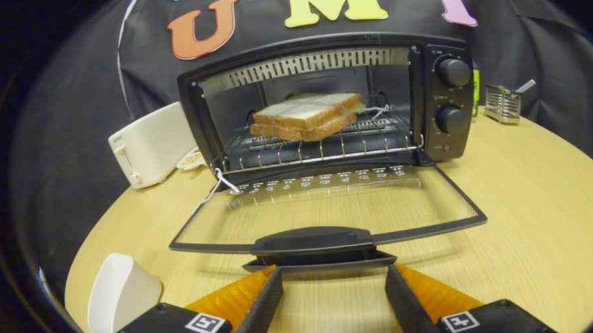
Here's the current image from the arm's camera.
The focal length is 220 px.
Question: How much larger is the depth of the small metal holder at (503, 103) than that of the spot at pixel (412, 86) (centimetres)? Number only.
Answer: 11.2

Question: Depth reading at the toaster oven door at (328, 207) (centimetres)? Number only.
Answer: 22.4

Question: Camera distance of the spot at pixel (313, 167) (centimetres)? Number only.
Answer: 26.5

Question: Which of these two is further from the camera: the spot at pixel (377, 322), the spot at pixel (207, 218)?
Answer: spot at pixel (207, 218)

Question: For this image, determine the depth of the spot at pixel (399, 302). [centimetres] Number only.
Answer: 8.9

Question: What is the true 3D distance from the spot at pixel (194, 272) to the small metal holder at (503, 103) (centimetres)? Number only.
Answer: 66.7

Question: Depth reading at the spot at pixel (199, 310) (centimetres)? Number only.
Answer: 7.6

